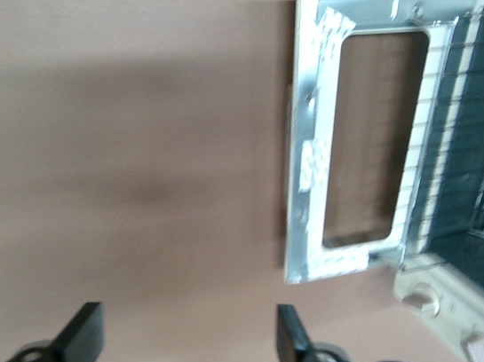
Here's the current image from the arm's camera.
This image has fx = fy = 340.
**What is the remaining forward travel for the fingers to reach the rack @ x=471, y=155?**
To be level with the rack @ x=471, y=155, the gripper must still advance 22.7 centimetres.

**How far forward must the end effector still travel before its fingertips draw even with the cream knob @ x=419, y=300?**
Measured along the approach axis, the fingertips are short of the cream knob @ x=419, y=300 by 23.1 centimetres.

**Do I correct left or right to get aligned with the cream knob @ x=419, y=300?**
To grasp the cream knob @ x=419, y=300, the jaws have to slide right.

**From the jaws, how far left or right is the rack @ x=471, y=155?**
Centering the tool tip on the rack @ x=471, y=155 calls for a sideways translation of 28.6 centimetres to the right.

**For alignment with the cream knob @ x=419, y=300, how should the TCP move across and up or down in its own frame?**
The in-plane displacement from the gripper axis to the cream knob @ x=419, y=300 amounts to 24.5 centimetres to the right and 10.4 centimetres down.

